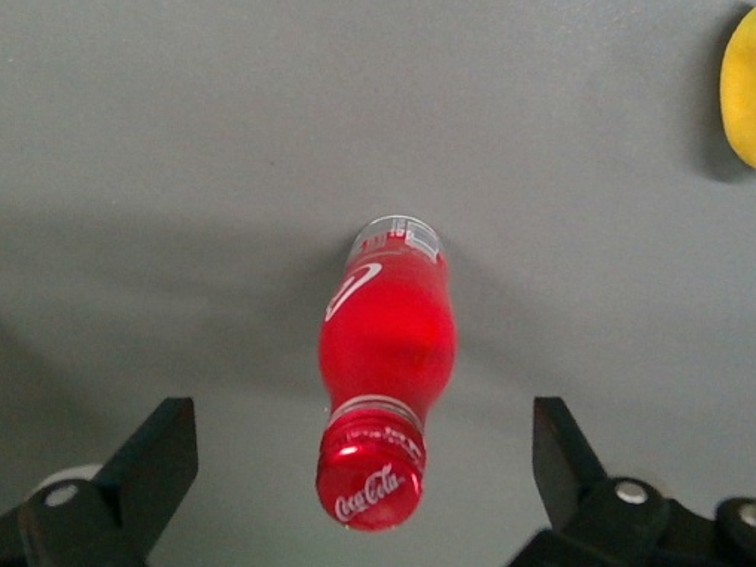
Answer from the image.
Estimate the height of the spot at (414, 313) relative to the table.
~0.126 m
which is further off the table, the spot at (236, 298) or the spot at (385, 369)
the spot at (385, 369)
